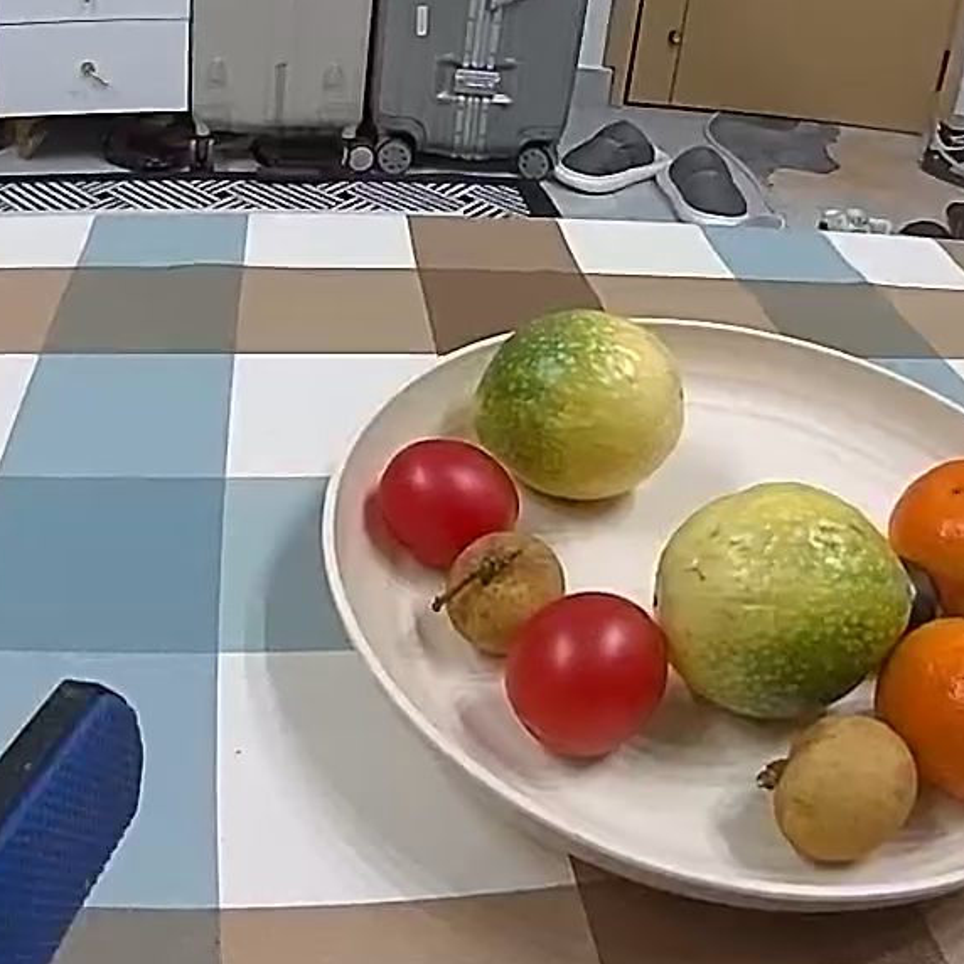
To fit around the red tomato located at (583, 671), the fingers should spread 3.1 cm.
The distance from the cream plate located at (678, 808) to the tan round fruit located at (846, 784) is 3.5 cm.
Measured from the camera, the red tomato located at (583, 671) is 18.5 cm away.
